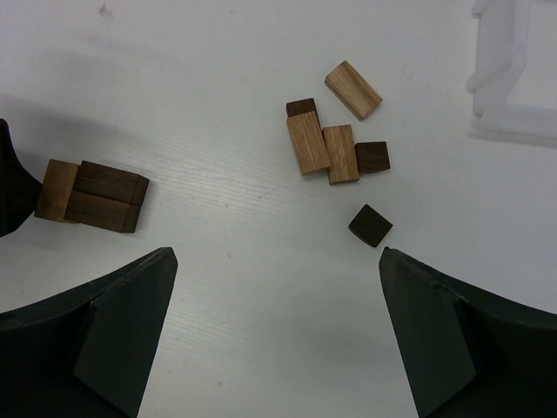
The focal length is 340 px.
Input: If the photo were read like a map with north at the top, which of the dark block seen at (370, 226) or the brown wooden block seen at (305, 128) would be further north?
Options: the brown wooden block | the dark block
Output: the brown wooden block
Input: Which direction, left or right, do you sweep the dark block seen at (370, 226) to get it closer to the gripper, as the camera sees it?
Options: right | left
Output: left
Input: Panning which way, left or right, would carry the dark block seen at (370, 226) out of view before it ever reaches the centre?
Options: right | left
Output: left
